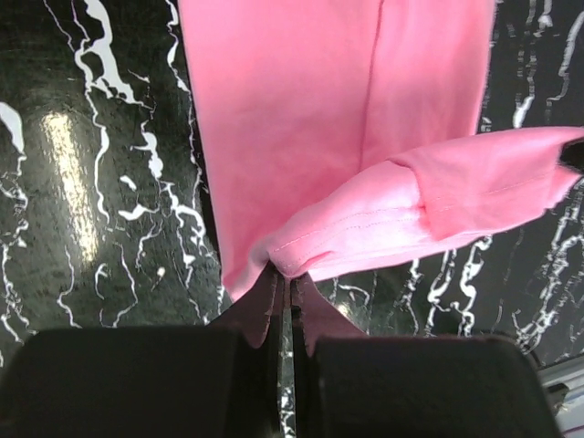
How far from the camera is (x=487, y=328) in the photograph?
42.0 centimetres

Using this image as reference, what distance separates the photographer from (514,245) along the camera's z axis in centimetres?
37.3

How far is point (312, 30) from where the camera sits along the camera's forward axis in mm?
218

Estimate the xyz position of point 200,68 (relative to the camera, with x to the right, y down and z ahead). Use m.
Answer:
(-0.054, -0.090, 0.207)

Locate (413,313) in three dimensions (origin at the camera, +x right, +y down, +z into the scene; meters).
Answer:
(0.123, 0.093, 0.363)

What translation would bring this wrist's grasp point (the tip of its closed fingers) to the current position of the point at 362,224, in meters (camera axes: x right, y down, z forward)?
(0.034, -0.019, 0.014)

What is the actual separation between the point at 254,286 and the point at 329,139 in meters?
0.16

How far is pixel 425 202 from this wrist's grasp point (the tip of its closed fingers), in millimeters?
76

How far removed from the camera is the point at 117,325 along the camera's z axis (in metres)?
0.26

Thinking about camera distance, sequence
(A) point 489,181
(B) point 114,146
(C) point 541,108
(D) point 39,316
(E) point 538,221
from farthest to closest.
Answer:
(E) point 538,221, (C) point 541,108, (D) point 39,316, (B) point 114,146, (A) point 489,181

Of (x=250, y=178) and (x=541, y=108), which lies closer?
(x=250, y=178)

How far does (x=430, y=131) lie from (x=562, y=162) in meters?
0.09

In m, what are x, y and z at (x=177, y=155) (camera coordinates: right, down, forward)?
(-0.073, -0.042, 0.224)

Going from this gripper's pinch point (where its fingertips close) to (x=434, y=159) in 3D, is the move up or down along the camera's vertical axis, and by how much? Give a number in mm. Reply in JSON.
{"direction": "up", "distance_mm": 52}

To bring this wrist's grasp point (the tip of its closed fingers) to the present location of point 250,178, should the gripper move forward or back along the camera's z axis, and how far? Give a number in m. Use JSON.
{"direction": "forward", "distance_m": 0.094}

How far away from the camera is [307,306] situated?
0.10m

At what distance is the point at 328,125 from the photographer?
245 millimetres

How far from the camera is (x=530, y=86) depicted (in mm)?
296

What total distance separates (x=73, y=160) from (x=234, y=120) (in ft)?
0.32

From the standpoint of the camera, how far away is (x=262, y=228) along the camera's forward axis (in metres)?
0.26

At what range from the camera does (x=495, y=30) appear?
0.26 meters

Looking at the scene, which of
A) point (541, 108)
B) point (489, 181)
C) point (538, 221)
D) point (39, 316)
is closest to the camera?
point (489, 181)

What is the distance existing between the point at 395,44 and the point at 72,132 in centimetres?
21.0

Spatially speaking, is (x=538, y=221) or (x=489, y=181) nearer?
(x=489, y=181)

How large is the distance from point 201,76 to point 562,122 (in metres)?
0.33

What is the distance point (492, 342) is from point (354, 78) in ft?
0.76

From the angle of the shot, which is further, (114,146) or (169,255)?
(169,255)
